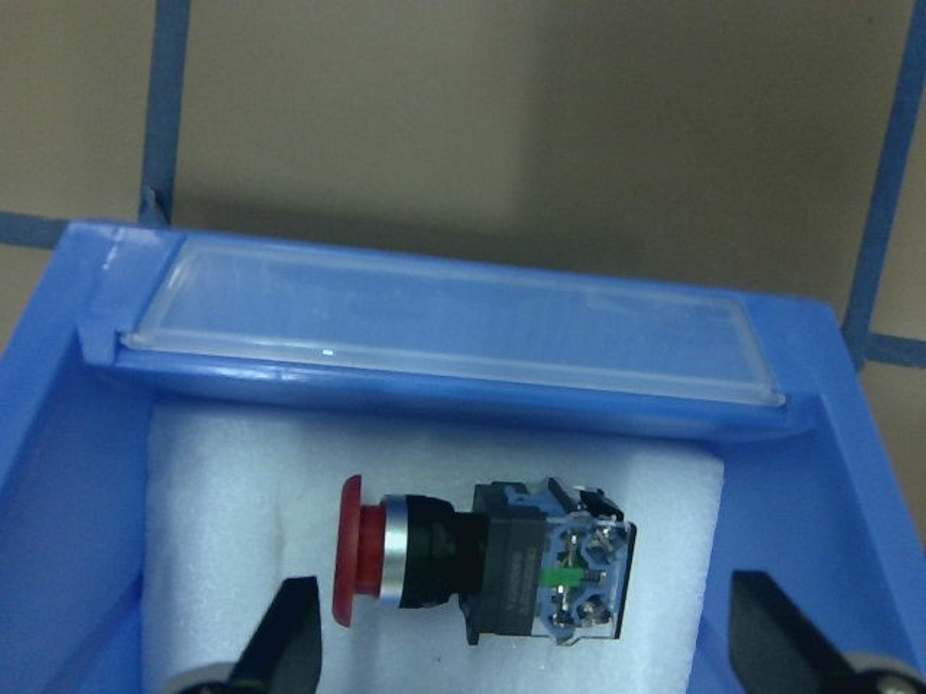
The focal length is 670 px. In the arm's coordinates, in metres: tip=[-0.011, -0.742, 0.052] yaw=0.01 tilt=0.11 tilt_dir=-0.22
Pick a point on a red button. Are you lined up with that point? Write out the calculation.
Red button: at (483, 557)
Spot straight below the gripper: (507, 556)
Gap right in the image ≈ -0.006 m
Gap up in the image ≈ -0.001 m
Image right, in the arm's axes = (cos(yaw), sin(yaw)) = (cos(0.01), sin(0.01)) = (1.000, 0.010)
Image up, in the arm's axes = (-sin(yaw), cos(yaw)) = (-0.010, 1.000)
Move = gap right · image right + gap up · image up = -0.006 · (1.000, 0.010) + (-0.001) · (-0.010, 1.000) = (-0.006, -0.001) m
Goal = tip + move = (-0.011, -0.742) + (-0.006, -0.001) = (-0.017, -0.743) m
Length of the move = √((-0.006)² + (-0.001)²) = 0.006 m
Lined up (within 0.02 m)? 0.006 < 0.02, so yes
